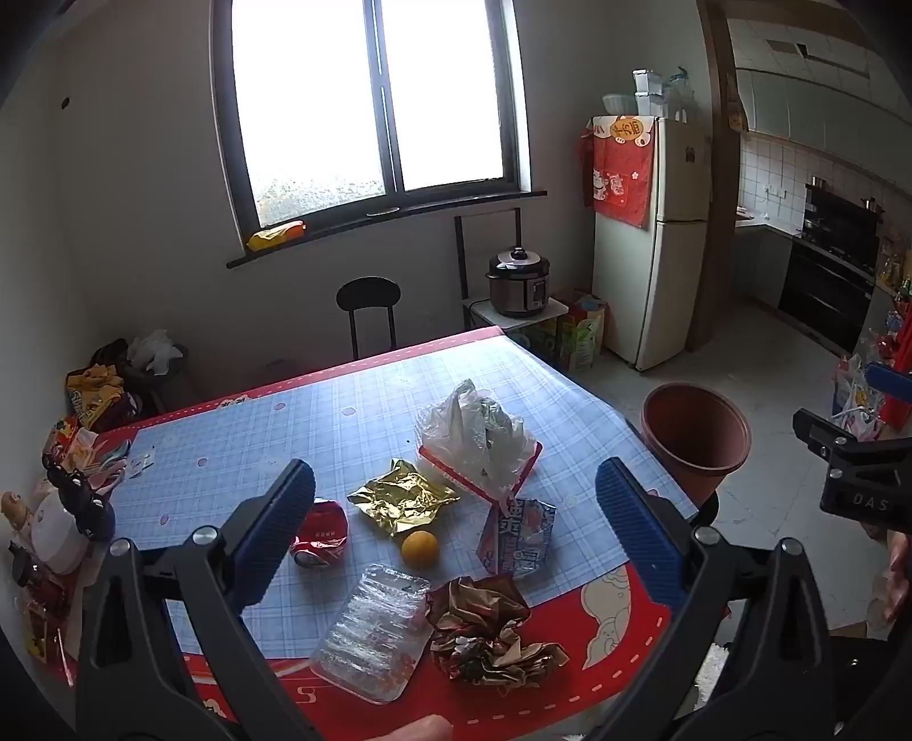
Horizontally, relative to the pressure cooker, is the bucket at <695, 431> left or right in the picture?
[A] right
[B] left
A
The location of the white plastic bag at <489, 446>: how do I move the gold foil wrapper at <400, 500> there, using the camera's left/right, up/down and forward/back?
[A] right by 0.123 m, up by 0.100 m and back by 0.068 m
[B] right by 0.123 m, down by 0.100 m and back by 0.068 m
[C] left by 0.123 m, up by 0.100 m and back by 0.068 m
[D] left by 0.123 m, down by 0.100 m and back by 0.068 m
A
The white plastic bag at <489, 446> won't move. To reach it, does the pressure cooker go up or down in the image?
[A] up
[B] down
B
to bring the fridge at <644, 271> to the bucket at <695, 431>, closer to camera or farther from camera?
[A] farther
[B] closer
B
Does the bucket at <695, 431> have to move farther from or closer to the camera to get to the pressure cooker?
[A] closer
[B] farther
B
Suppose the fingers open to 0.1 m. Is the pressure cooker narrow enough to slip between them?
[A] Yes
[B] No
B
